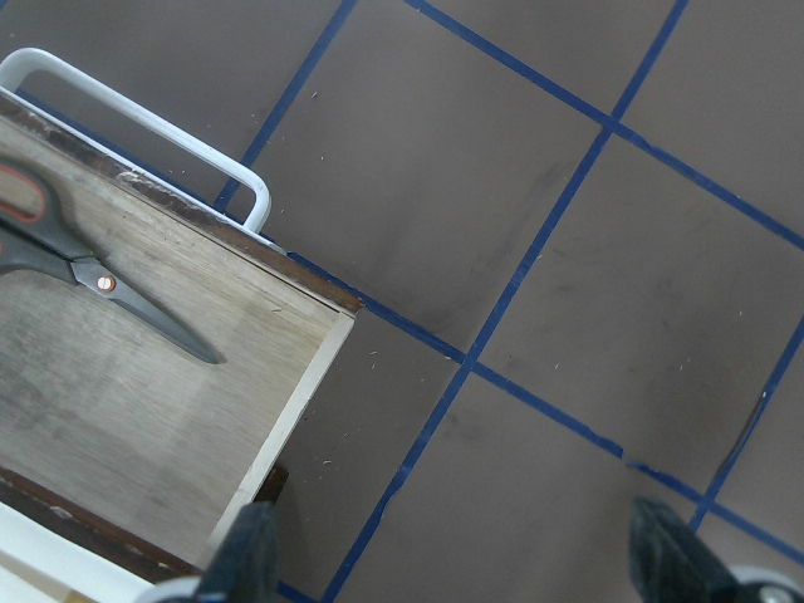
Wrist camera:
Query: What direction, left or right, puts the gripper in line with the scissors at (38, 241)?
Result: Left
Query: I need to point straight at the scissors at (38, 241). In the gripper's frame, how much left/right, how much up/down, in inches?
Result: 9.2 in to the left, 2.9 in up
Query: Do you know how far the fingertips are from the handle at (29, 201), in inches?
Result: 12.9 in
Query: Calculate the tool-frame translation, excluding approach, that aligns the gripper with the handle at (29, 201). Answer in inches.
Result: 9.4 in to the left, 3.9 in up
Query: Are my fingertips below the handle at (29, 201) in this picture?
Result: Yes
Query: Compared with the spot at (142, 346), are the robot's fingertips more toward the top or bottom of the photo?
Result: Bottom
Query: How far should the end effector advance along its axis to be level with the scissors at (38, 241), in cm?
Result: 19.5 cm
